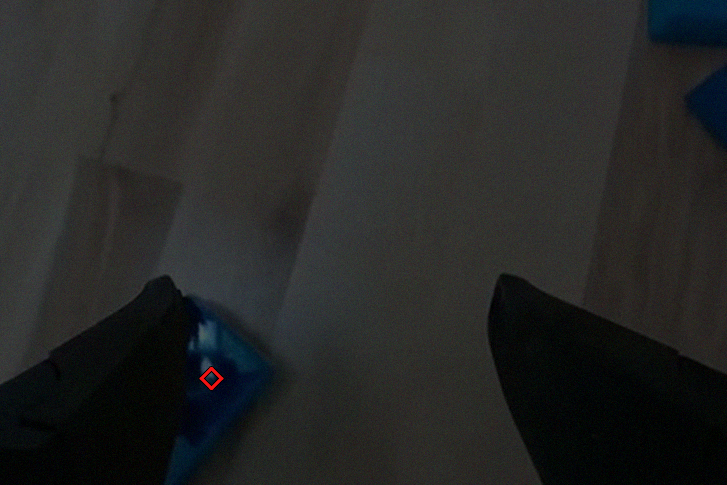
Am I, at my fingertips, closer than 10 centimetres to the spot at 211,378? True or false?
true
